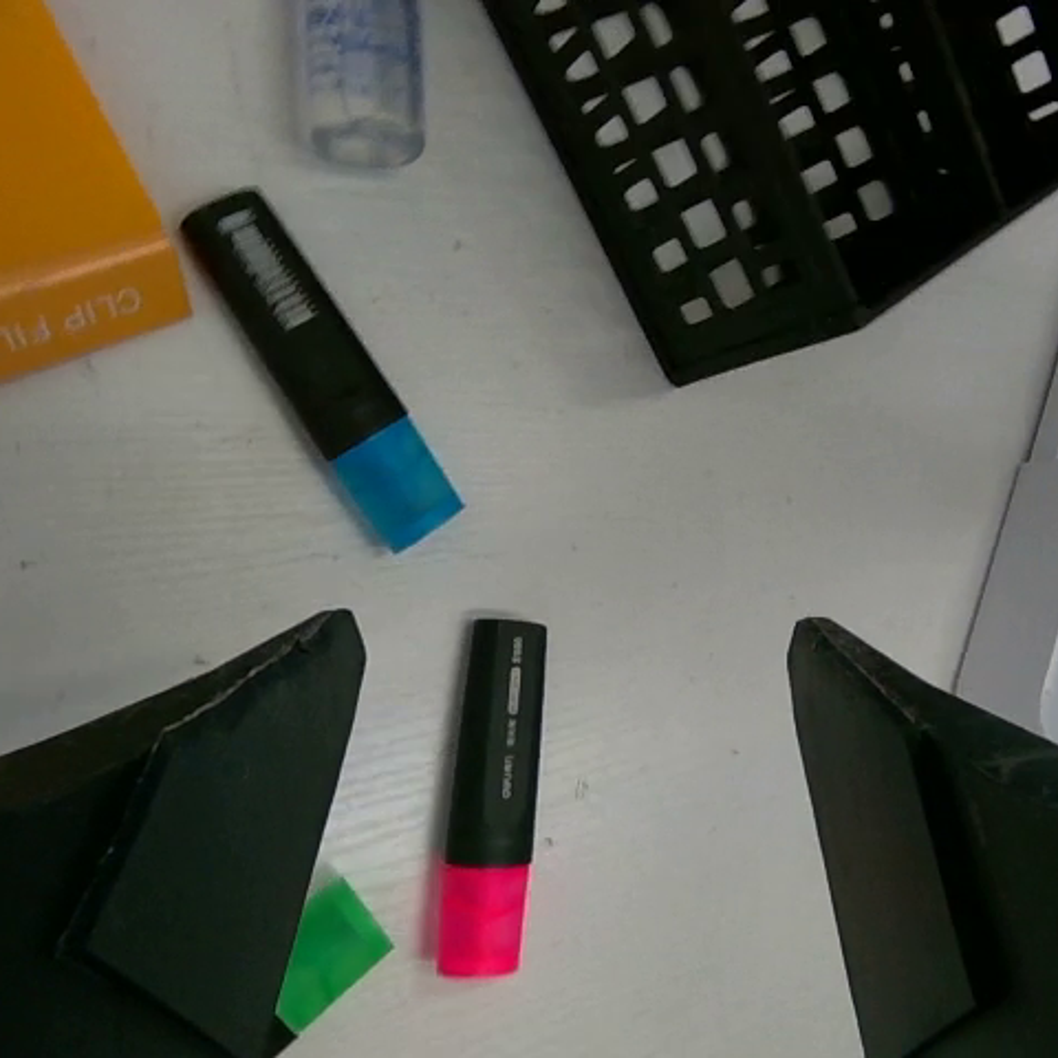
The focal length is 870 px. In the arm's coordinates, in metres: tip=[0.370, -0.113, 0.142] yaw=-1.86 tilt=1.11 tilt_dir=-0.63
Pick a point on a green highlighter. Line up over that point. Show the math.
Green highlighter: at (333, 953)
Where the gripper would land: (358, 638)
Offset right in the picture ≈ -0.007 m
Offset up in the picture ≈ -0.085 m
Picture right, in the arm's axes = (cos(yaw), sin(yaw)) = (cos(-1.86), sin(-1.86)) = (-0.285, -0.958)
Picture up, in the arm's axes = (-sin(yaw), cos(yaw)) = (0.958, -0.285)
Move = offset right × picture right + offset up × picture up = -0.007 × (-0.285, -0.958) + (-0.085) × (0.958, -0.285) = (-0.079, 0.031) m
Target = tip + move = (0.370, -0.113) + (-0.079, 0.031) = (0.291, -0.082) m
Distance to move = √((-0.079)² + 0.031²) = 0.085 m
Lined up already (within 0.02 m)? 0.085 ≥ 0.02, so no
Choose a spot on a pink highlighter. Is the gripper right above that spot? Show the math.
Pink highlighter: at (492, 794)
Where the gripper would land: (358, 638)
Offset right in the picture ≈ 0.037 m
Offset up in the picture ≈ -0.046 m
Picture right, in the arm's axes = (cos(yaw), sin(yaw)) = (cos(-1.86), sin(-1.86)) = (-0.285, -0.958)
Picture up, in the arm's axes = (-sin(yaw), cos(yaw)) = (0.958, -0.285)
Move = offset right × picture right + offset up × picture up = 0.037 × (-0.285, -0.958) + (-0.046) × (0.958, -0.285) = (-0.055, -0.022) m
Target = tip + move = (0.370, -0.113) + (-0.055, -0.022) = (0.315, -0.135) m
Distance to move = √((-0.055)² + (-0.022)²) = 0.059 m
Lined up (within 0.02 m)? 0.059 ≥ 0.02, so no
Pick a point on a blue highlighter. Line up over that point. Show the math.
Blue highlighter: at (322, 364)
Where the gripper would land: (358, 638)
Offset right in the picture ≈ -0.019 m
Offset up in the picture ≈ 0.074 m
Picture right, in the arm's axes = (cos(yaw), sin(yaw)) = (cos(-1.86), sin(-1.86)) = (-0.285, -0.958)
Picture up, in the arm's axes = (-sin(yaw), cos(yaw)) = (0.958, -0.285)
Move = offset right × picture right + offset up × picture up = -0.019 × (-0.285, -0.958) + 0.074 × (0.958, -0.285) = (0.076, -0.003) m
Target = tip + move = (0.370, -0.113) + (0.076, -0.003) = (0.446, -0.116) m
Distance to move = √(0.076² + (-0.003)²) = 0.076 m
Lined up already (within 0.02 m)? 0.076 ≥ 0.02, so no
